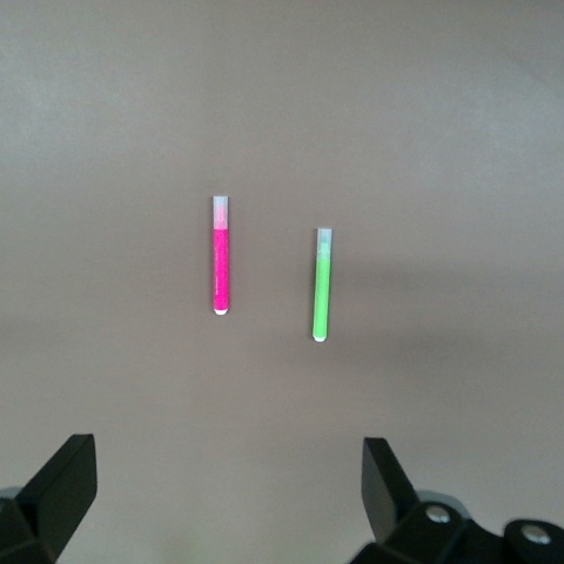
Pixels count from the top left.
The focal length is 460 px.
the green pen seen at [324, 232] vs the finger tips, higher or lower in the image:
higher
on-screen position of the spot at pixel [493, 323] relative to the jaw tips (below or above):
above
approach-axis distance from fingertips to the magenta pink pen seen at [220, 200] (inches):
14
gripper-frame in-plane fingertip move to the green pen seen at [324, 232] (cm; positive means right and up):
+8, +8
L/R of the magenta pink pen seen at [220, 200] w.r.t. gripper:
left
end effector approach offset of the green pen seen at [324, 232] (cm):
36
